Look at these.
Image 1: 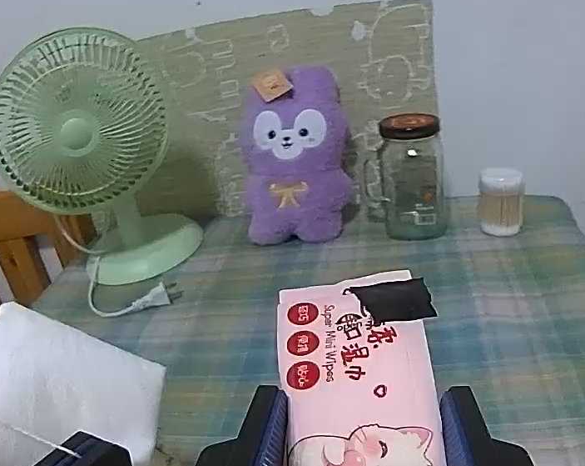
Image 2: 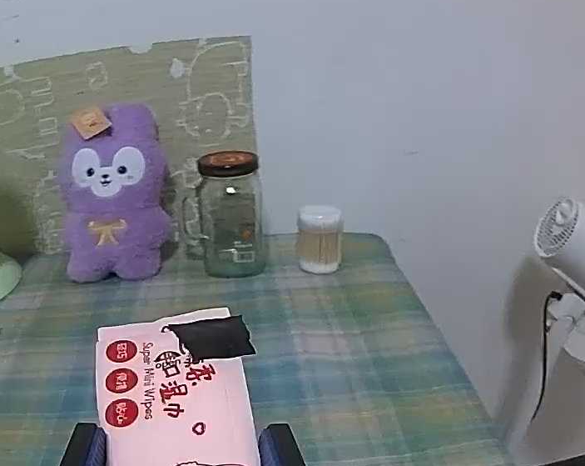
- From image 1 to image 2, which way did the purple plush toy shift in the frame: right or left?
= left
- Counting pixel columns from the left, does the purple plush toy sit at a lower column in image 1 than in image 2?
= no
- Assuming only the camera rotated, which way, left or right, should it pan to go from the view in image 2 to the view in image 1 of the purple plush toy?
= left
